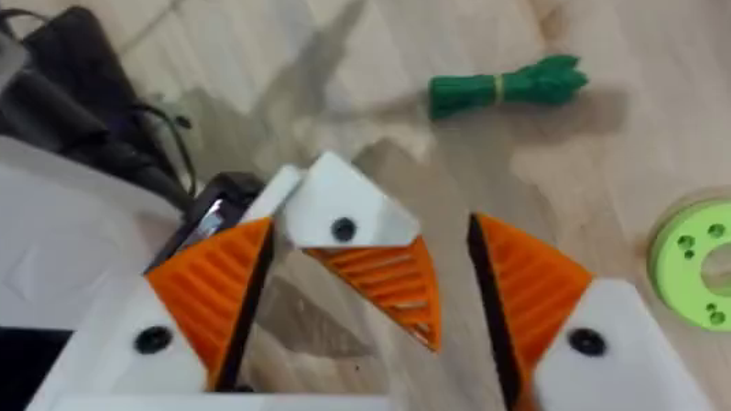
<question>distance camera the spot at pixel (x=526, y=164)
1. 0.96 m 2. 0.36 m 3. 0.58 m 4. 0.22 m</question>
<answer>2</answer>
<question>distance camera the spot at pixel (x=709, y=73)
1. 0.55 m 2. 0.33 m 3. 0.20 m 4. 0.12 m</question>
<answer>2</answer>
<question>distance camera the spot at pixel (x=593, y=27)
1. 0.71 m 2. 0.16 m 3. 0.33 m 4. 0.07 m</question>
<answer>3</answer>
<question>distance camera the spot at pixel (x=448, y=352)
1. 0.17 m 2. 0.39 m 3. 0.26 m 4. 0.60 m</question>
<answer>2</answer>
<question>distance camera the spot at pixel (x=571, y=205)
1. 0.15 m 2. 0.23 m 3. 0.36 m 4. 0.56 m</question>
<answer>3</answer>
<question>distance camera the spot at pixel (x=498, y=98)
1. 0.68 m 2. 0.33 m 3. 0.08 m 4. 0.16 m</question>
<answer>2</answer>
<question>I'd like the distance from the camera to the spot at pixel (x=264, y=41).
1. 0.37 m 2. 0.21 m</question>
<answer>1</answer>
